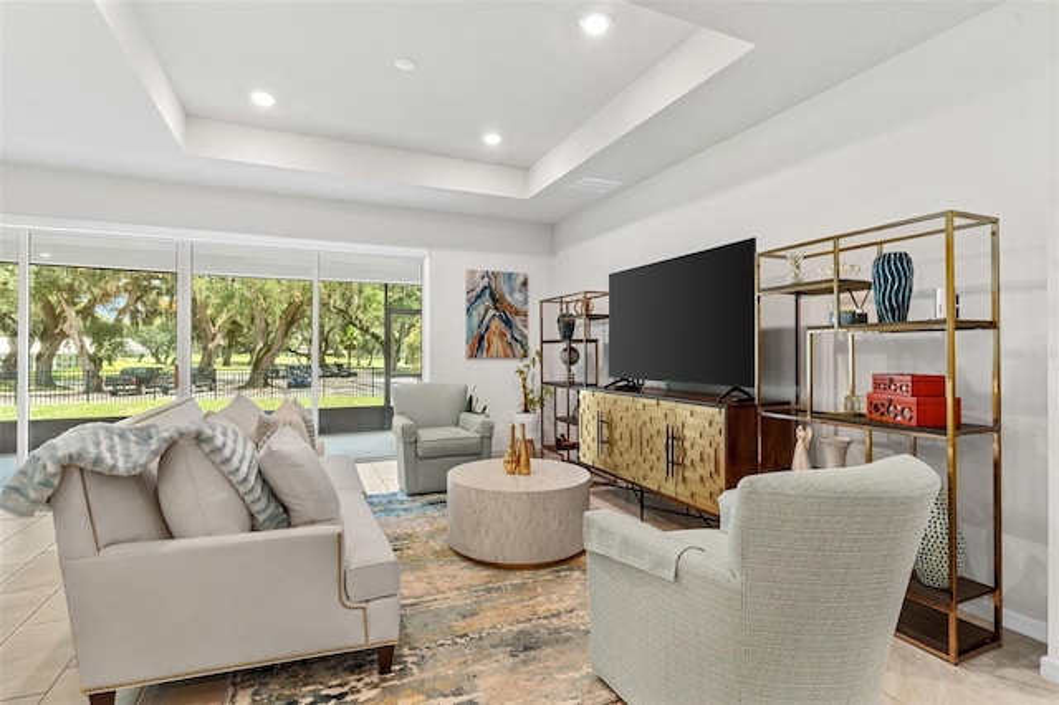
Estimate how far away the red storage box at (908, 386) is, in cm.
227.1
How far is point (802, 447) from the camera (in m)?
2.812
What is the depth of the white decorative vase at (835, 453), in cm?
268.0
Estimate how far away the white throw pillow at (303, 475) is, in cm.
193.9
